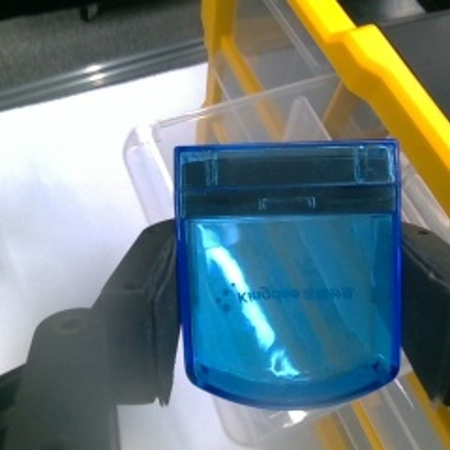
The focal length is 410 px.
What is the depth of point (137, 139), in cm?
15.2
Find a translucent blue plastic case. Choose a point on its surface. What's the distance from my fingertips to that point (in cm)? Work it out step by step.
Where the fingertips would meet: at (279, 248), depth: about 11.2 cm
Translucent blue plastic case: at (287, 207), depth: about 8.5 cm
Forward = object depth - fingertip depth = 8.5 - 11.2 = -2.7 cm
Right of the fingertips: about 0.0 cm
Down from the fingertips: about -1.0 cm
Total distance = sqrt(forward^2 + right^2 + down^2) = sqrt((-2.7)^2 + 0.0^2 + (-1.0)^2) = 2.9 cm
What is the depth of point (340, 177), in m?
0.085
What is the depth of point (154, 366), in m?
0.072
